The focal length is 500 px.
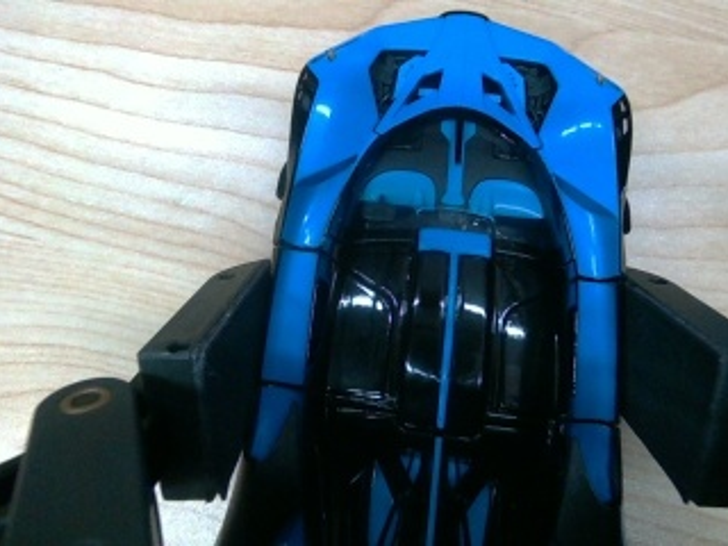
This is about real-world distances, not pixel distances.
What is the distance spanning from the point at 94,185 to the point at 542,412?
4.51 inches

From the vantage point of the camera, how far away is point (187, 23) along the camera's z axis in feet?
0.442

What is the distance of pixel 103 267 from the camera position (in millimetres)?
119

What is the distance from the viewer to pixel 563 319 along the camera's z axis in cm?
8.1

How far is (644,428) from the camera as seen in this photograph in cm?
7.8

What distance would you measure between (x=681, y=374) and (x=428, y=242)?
0.042 metres

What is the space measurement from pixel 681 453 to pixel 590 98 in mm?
60

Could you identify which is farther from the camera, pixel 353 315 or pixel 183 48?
pixel 183 48

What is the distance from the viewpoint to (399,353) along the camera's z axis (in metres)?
0.079

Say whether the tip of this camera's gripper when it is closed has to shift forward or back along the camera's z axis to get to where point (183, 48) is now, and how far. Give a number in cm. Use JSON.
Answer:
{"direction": "forward", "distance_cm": 2.1}

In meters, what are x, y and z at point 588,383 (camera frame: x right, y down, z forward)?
(0.036, 0.017, 0.077)

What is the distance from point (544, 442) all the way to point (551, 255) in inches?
1.20

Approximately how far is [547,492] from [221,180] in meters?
0.097

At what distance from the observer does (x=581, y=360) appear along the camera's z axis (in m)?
0.077

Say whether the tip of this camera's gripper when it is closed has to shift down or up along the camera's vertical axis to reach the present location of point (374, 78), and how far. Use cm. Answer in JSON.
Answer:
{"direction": "up", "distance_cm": 4.2}

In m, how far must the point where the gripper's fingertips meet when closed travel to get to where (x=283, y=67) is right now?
0.071

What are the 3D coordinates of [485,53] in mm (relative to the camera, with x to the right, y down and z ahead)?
(22, -40, 89)

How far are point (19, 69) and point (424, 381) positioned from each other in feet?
0.448

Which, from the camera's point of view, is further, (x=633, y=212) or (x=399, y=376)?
(x=633, y=212)

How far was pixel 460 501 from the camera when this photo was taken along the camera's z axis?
7.6 cm

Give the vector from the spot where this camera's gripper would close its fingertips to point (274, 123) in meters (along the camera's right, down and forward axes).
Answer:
(-0.036, -0.044, 0.013)

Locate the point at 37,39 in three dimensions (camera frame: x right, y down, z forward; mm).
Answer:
(-88, -63, 137)

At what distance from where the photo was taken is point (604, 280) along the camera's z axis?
0.260 feet

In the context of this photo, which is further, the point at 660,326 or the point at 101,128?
the point at 101,128

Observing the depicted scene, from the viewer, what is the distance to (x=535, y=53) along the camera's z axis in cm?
8.9
